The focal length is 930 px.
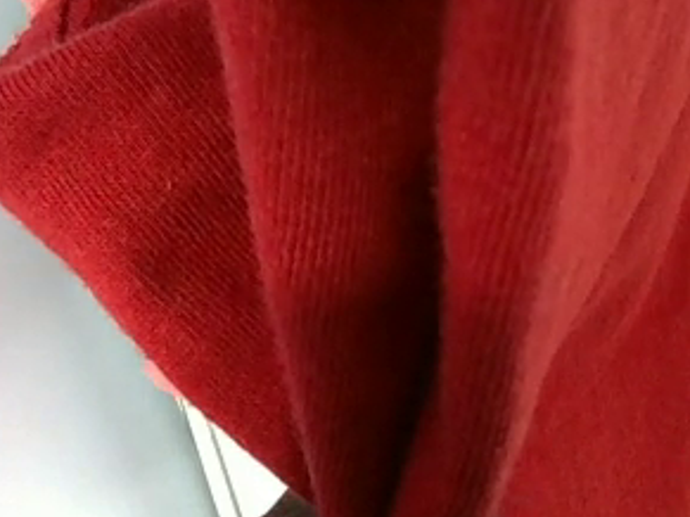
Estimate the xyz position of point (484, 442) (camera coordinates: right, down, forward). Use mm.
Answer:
(14, 19, 92)

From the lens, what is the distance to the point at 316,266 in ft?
0.303

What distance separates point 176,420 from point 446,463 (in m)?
0.450

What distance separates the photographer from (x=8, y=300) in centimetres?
44.5

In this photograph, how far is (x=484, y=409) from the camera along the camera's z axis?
9.2 centimetres

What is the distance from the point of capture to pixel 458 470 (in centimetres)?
9.2

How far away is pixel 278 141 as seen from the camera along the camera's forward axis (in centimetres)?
9.0

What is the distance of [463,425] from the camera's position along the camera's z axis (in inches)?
3.62

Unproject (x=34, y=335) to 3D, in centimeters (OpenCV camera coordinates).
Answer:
(-14.7, 3.8, 45.3)

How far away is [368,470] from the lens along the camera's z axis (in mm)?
95

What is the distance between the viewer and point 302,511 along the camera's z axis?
0.347 ft

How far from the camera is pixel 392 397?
0.096 m

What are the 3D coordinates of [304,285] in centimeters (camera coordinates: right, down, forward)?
(-0.4, 0.3, 9.2)
